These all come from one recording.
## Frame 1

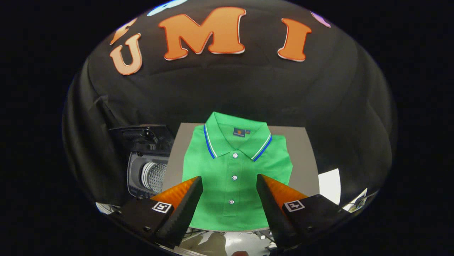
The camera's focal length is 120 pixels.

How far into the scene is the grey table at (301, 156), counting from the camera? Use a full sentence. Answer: Seen from the camera, the grey table at (301, 156) lies at a depth of 11.5in.
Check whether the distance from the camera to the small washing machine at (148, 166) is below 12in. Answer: No
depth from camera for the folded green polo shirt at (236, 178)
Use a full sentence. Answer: Along the camera's viewing axis, the folded green polo shirt at (236, 178) is 8.8in out.
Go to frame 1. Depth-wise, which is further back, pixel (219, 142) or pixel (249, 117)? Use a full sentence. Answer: Between pixel (219, 142) and pixel (249, 117), the object deeper in the scene is pixel (249, 117).
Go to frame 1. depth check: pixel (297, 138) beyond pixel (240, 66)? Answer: No
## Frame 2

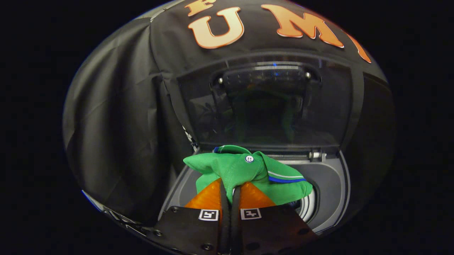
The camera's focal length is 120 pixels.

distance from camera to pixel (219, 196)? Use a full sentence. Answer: Along the camera's viewing axis, pixel (219, 196) is 3.7in out.
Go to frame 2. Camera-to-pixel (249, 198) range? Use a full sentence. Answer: Pixel (249, 198) sits 3.5in from the camera.
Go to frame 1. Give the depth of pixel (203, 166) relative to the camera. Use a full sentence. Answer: The depth of pixel (203, 166) is 9.5in.
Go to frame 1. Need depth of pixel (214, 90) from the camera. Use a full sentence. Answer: Seen from the camera, pixel (214, 90) lies at a depth of 27.3in.
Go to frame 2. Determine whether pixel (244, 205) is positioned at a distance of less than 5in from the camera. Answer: Yes
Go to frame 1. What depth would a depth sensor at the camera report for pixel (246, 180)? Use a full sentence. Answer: Measured from the camera, pixel (246, 180) is 8.7in away.
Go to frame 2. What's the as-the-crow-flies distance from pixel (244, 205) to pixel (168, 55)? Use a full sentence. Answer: The vector from pixel (244, 205) to pixel (168, 55) has a length of 28.6in.
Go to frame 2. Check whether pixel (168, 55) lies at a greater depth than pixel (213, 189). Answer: Yes
